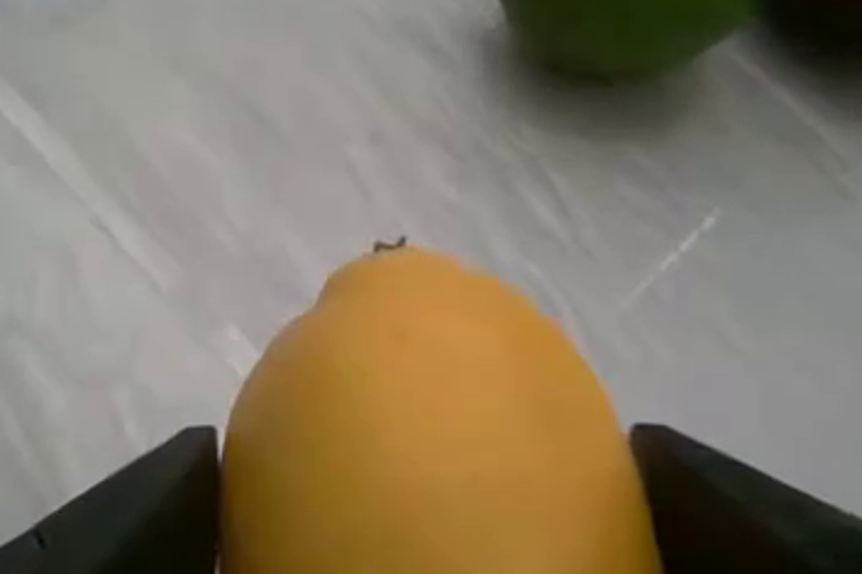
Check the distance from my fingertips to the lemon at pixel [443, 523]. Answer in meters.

0.026 m

